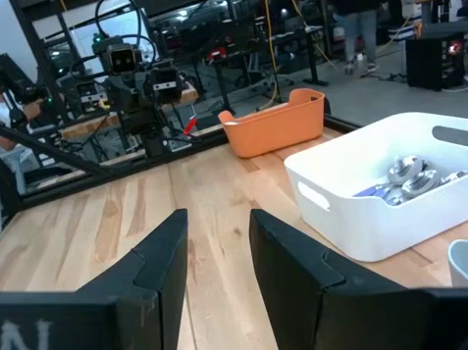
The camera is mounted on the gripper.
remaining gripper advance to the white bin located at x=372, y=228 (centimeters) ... 15.5
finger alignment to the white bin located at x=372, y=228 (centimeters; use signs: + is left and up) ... [-14.9, -9.4]
